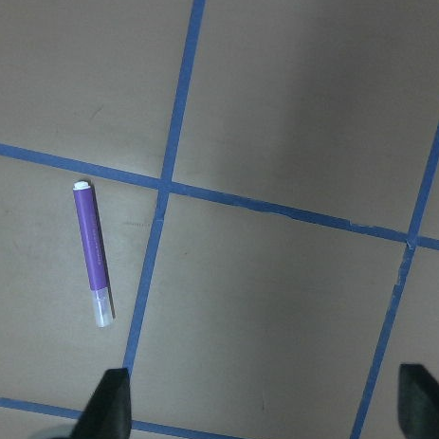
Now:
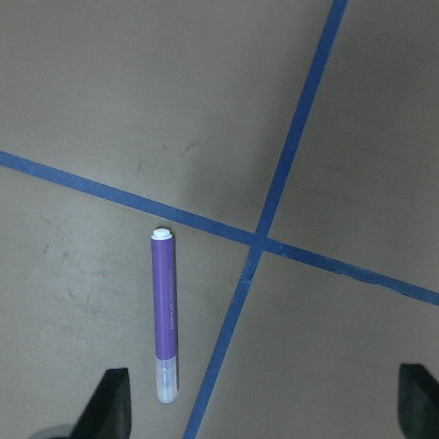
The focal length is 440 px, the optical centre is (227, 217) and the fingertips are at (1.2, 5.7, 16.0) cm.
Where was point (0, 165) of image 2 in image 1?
out of view
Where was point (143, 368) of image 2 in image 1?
[82, 300]
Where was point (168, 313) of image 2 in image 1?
[95, 251]
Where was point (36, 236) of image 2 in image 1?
out of view
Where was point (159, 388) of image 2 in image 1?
[97, 315]
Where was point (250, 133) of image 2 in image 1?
[145, 95]
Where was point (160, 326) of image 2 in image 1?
[90, 263]
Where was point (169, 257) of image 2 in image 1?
[89, 204]
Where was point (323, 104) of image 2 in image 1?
[203, 64]
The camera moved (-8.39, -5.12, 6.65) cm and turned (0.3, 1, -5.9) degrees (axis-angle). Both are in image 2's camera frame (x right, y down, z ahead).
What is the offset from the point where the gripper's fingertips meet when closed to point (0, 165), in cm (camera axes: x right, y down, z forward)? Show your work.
Same point in image 1: out of view, so can't triangulate
Depth by eye: about 31.0 cm
Right of the camera = (x - centre x) * depth / focal length = (0 - 227) * 31.0 / 440 = -16.0 cm
Down from the camera = (y - centre y) * depth / focal length = (165 - 217) * 31.0 / 440 = -3.7 cm
From the fingertips = (right, down, depth) - fingertips = (-16.0, -3.7, 31.0) - (1.2, 5.7, 16.0) = (-17.2, -9.4, 15.0) cm
Would the fingertips close on that exact spot? no
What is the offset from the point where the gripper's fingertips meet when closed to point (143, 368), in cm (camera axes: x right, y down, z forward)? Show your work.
Same point in image 1: (82, 300)
Lens distortion: small
Without the rotation = (82, 300) rotated by (-0.3, -1, 5.9) degrees = (65, 287)
Parallax in y = 287 - 368 = -81 px
Pixels from centre = 287 - 217 = 70 px
Depth = (focal length * move down - pixels from centre * move ahead) / parallax = (440 * (-5.12) - 70 * 6.65) / (-81) = (-2252.8 - 465.5) / (-81) = -2718.3 / (-81) = 33.6 cm
Right of the camera = (x - centre x) * depth / focal length = (143 - 227) * 33.6 / 440 = -6.4 cm
Down from the camera = (y - centre y) * depth / focal length = (368 - 217) * 33.6 / 440 = 11.5 cm
From the fingertips = (right, down, depth) - fingertips = (-6.4, 11.5, 33.6) - (1.2, 5.7, 16.0) = (-7.6, 5.8, 17.6) cm
Would the fingertips close on that exact spot? no
